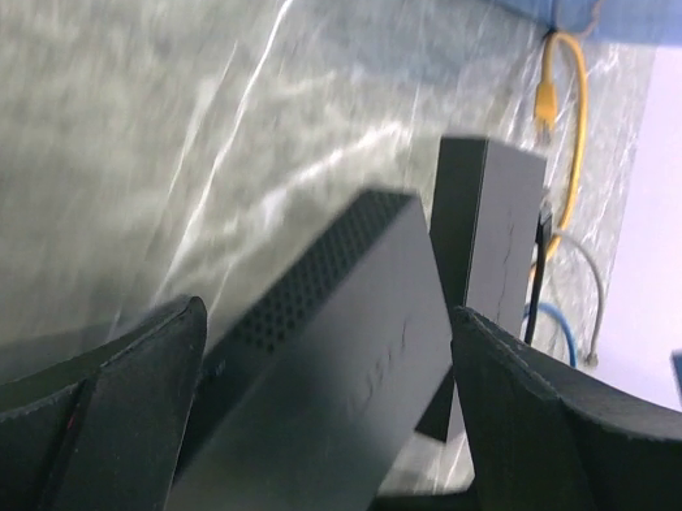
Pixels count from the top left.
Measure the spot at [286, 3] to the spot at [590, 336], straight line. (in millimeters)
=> 654
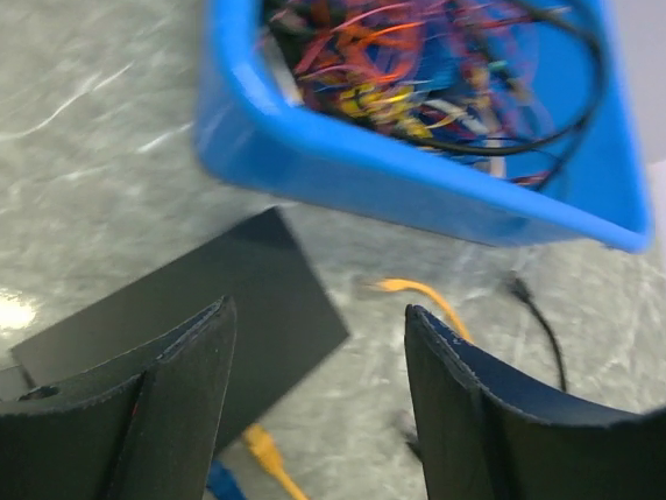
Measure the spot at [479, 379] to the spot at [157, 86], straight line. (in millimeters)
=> 277
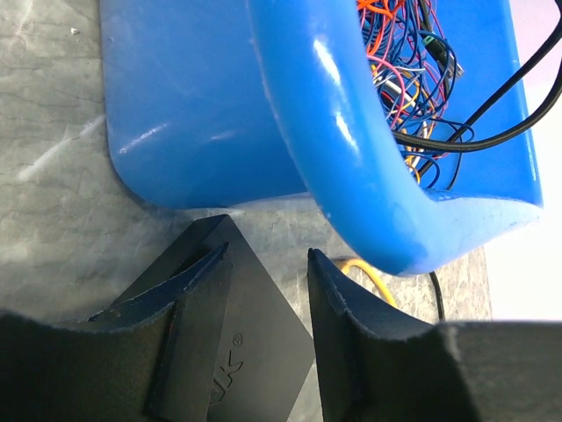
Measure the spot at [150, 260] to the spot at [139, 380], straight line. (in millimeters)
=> 99
